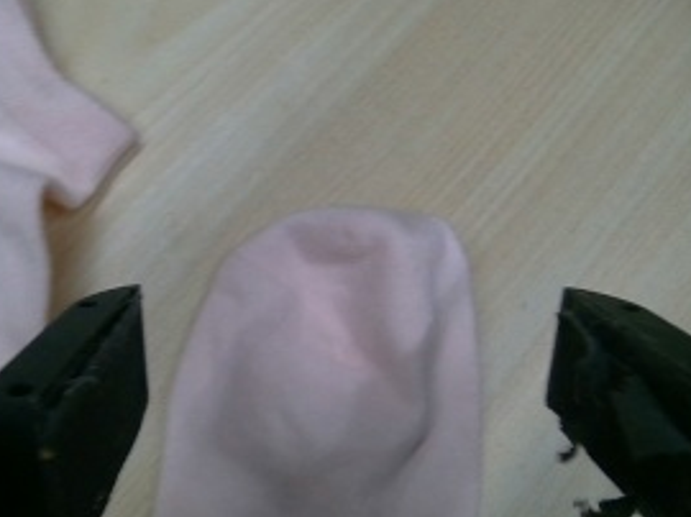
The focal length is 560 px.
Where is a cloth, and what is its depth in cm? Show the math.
Location: (321, 482)
Endpoints: (172, 404), (477, 404)
Size in pixels = 477 - 172 = 305 px
True size ~ 7.5 cm
Distance = focal length * true size / size in pixels = 560 * 7.5 / 305 = 13.8 cm
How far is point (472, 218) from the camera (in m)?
0.150
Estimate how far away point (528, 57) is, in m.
0.161
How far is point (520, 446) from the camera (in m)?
0.137
